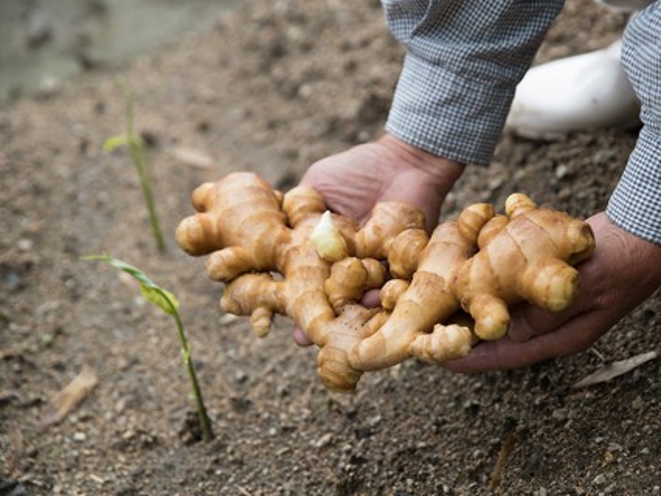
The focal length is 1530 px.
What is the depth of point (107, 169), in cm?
171.4
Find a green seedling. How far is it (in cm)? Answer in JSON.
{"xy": [171, 310], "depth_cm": 120.9}
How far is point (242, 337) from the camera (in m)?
1.43
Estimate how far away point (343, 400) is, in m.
1.30
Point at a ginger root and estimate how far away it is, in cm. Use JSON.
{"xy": [388, 258], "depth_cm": 110.7}
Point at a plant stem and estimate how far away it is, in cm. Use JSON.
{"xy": [141, 166], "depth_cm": 162.0}
